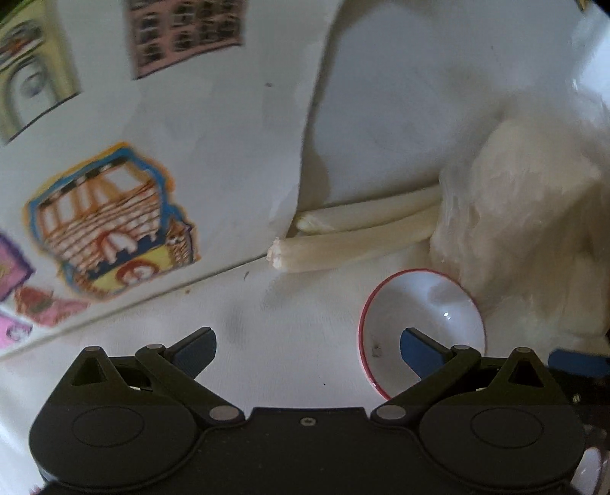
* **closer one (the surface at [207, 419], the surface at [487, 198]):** surface at [207, 419]
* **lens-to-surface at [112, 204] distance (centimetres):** 10.3
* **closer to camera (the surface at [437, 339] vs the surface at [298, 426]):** surface at [298, 426]
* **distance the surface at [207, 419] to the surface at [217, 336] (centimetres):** 12.7
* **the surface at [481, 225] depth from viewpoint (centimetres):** 14.0
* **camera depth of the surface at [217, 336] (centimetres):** 17.6
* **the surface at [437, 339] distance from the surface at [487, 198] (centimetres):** 10.9
